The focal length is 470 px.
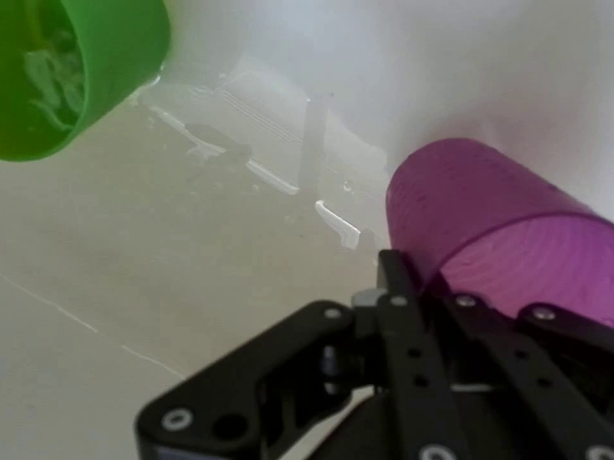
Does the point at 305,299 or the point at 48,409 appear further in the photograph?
the point at 48,409

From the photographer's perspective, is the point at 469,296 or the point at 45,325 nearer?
the point at 469,296

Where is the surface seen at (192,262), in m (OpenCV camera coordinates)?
(-0.068, 0.020, 0.281)

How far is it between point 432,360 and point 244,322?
21.1 cm

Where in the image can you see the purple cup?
(467, 186)

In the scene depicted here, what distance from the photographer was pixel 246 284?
281mm

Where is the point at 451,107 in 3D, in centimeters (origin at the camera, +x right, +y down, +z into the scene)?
(6.8, -5.8, 22.0)

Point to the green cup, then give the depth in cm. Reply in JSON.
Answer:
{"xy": [125, 61], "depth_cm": 17.3}

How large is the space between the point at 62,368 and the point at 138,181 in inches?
6.11

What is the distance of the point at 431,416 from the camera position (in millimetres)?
76

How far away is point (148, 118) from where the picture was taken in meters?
0.249

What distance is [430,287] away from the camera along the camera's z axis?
0.140m

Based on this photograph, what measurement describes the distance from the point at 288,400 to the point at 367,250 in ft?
0.527

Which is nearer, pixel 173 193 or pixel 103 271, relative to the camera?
pixel 173 193

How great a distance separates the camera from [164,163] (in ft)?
0.846

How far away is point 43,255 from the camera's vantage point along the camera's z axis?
295 mm

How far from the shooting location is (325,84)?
22.6 centimetres

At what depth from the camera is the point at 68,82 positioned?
21.3 centimetres

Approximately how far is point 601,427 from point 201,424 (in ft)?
0.218
